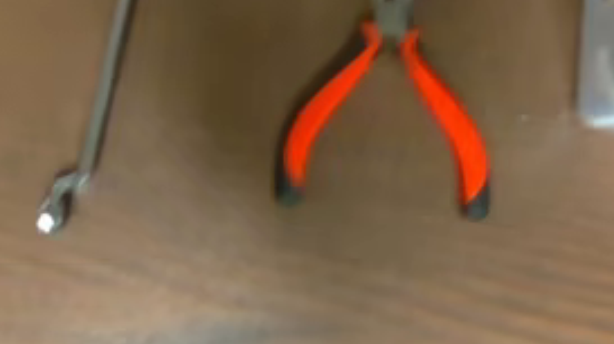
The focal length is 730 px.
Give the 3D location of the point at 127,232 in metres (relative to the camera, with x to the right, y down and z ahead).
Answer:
(-0.074, 0.024, 0.301)

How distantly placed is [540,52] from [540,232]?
77 millimetres

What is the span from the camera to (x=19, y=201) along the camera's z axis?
0.299 meters

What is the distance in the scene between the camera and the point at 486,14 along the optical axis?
1.042ft

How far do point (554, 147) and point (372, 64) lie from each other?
8.4 cm

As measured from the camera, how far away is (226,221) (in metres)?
0.303

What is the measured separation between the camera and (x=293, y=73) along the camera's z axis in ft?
1.019

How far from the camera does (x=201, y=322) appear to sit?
29.9cm

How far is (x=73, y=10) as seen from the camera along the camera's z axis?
30.8 cm

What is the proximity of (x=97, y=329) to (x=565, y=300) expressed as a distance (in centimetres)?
18.9

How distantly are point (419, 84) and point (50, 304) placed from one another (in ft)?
0.571

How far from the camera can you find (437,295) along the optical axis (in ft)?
1.001

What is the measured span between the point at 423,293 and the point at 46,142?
0.168m

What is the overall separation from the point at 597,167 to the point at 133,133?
195 millimetres

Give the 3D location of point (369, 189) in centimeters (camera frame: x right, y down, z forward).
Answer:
(2.6, 0.7, 30.8)

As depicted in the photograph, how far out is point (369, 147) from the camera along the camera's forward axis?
309 mm

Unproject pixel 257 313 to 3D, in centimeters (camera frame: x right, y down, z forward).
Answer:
(-2.0, 5.6, 30.0)

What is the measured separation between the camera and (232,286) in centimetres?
30.1
